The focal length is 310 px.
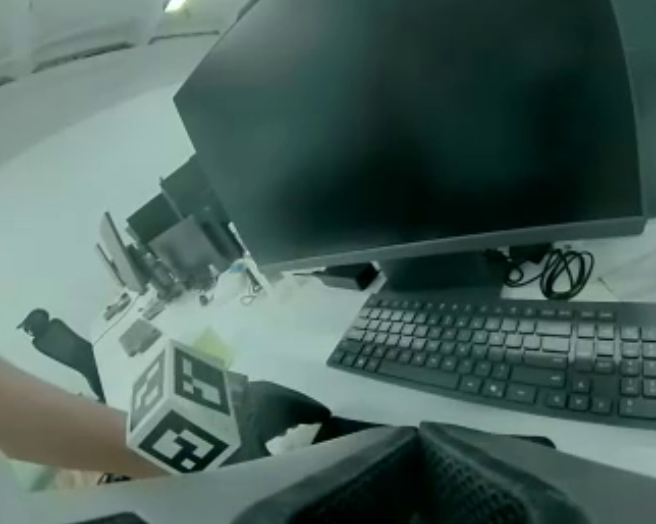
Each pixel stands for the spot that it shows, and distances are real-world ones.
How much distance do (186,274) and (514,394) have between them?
1540 millimetres

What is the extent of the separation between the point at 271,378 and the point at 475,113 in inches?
18.30

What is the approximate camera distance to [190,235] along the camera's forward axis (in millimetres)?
1198

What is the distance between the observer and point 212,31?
4.067 metres

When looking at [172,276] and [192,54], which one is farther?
[192,54]

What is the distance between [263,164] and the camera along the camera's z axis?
0.403m

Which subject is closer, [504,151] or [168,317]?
[504,151]

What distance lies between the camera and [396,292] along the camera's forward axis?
48.4cm

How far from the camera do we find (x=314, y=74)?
28.7 cm

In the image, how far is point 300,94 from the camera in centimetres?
31.0

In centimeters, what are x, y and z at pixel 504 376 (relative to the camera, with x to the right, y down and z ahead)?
(16.0, 11.0, 24.5)

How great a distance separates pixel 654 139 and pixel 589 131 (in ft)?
0.719

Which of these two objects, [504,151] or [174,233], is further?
[174,233]

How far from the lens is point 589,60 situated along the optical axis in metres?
0.138

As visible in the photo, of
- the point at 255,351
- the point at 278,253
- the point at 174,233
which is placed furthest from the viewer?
the point at 174,233

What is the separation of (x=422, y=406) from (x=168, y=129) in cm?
432.6

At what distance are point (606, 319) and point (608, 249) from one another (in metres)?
0.154

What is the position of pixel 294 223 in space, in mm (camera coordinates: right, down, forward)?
(-46, -52, 428)

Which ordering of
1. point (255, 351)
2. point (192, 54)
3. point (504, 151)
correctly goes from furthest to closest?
point (192, 54) > point (255, 351) > point (504, 151)

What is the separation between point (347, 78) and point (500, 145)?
15.3 centimetres

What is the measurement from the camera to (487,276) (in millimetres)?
380

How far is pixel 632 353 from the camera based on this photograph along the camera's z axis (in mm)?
175

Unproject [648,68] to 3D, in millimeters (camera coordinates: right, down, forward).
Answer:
(352, -243, 198)
